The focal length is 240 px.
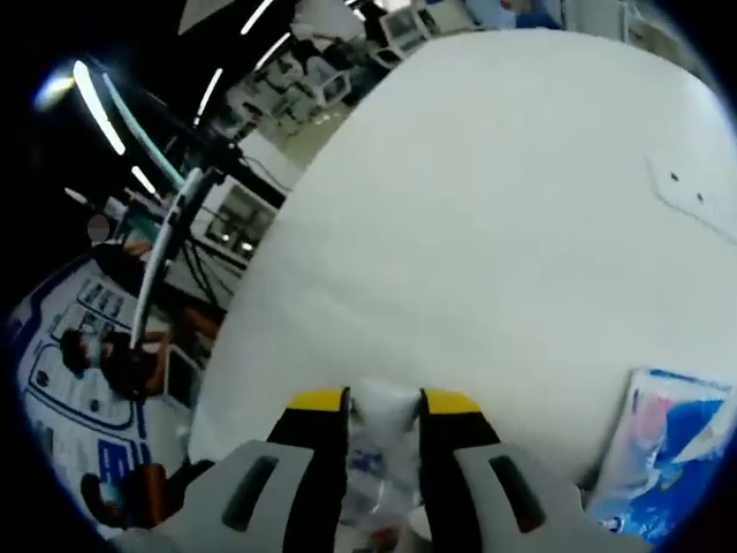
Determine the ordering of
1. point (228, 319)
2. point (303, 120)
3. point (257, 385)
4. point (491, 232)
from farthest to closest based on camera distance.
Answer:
point (303, 120) > point (228, 319) > point (257, 385) > point (491, 232)

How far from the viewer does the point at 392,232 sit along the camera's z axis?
0.207 metres

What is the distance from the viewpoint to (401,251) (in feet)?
0.631

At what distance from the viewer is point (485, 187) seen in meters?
0.174

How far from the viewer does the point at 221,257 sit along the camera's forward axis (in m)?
1.176

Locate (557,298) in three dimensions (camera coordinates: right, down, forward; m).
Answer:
(0.105, 0.011, 0.117)

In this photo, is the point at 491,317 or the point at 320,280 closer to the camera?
the point at 491,317

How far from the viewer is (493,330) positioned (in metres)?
0.133

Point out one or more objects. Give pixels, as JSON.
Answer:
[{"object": "blue packet", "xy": [674, 449]}]

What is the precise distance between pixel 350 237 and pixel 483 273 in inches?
5.15

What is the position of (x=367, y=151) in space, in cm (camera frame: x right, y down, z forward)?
(-1.6, -16.9, 28.9)

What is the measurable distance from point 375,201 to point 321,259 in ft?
0.264

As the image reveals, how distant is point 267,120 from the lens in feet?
10.924

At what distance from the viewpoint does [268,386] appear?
21.2cm

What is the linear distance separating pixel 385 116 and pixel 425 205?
0.222 m

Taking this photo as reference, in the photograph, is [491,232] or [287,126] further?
[287,126]

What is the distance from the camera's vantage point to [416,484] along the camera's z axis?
0.104 m

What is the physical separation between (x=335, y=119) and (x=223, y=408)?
3186mm
